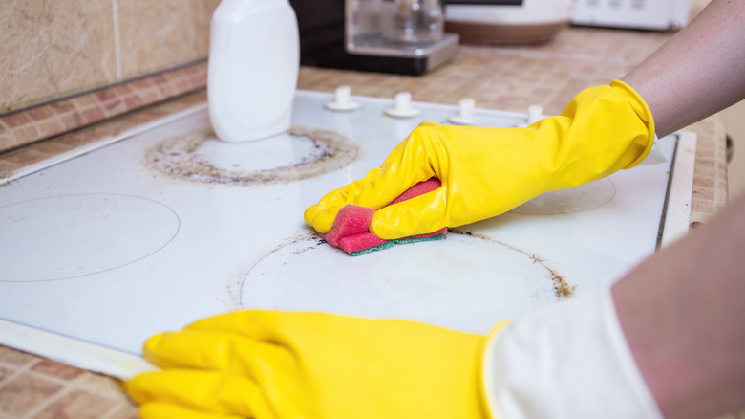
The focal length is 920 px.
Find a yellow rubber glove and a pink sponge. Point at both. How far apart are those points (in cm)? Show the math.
Yellow rubber glove: at (497, 164), depth ≈ 59.8 cm
Pink sponge: at (361, 219), depth ≈ 59.3 cm
Gap across the image ≈ 9.5 cm
Depth gap = 59.8 − 59.3 = 0.5 cm
Straight-line distance = √(gap across the image² + depth gap²) = √(9.5² + 0.5²) = 9.5 cm
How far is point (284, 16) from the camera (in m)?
0.791
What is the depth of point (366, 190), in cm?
61.8
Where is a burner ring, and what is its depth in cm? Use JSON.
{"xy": [405, 282], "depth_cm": 56.6}
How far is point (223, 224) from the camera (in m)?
0.636
